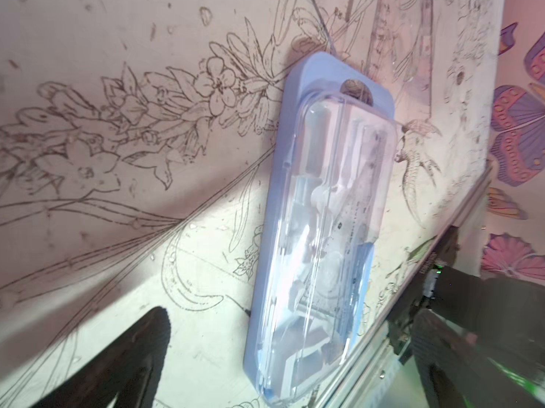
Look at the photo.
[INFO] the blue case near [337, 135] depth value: 15.0 cm
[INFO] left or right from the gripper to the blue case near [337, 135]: right
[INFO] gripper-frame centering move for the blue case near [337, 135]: 2.7 cm right / 4.4 cm up
